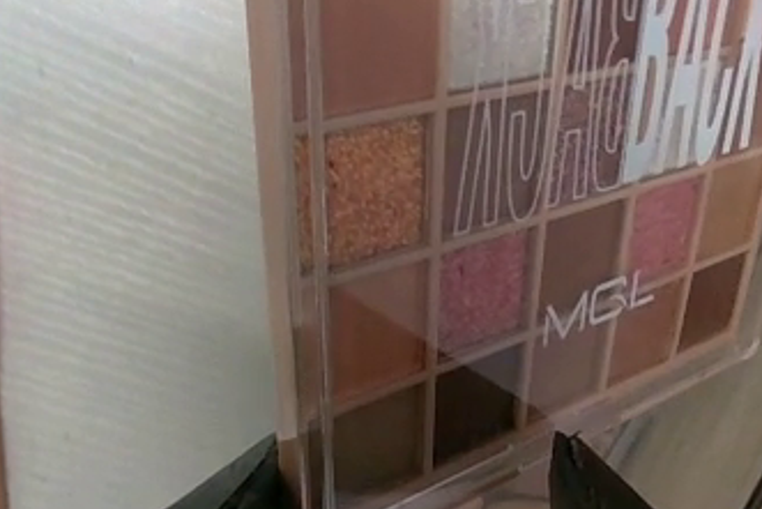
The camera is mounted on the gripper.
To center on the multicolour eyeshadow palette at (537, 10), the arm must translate right.
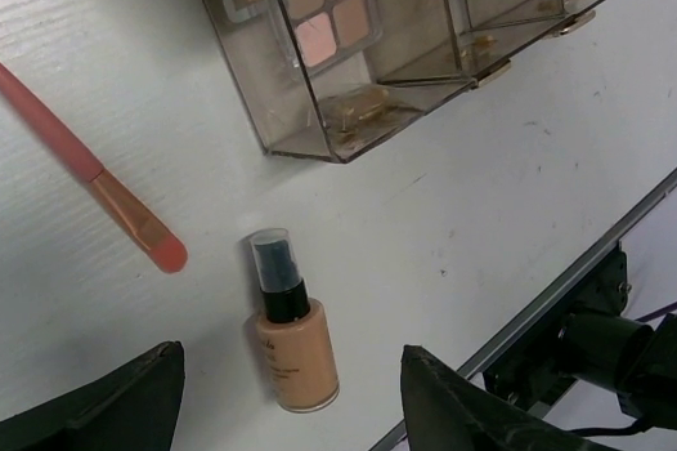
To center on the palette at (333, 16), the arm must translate right.
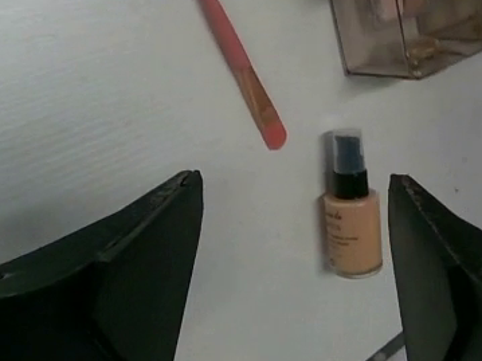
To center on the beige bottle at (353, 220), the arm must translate right.
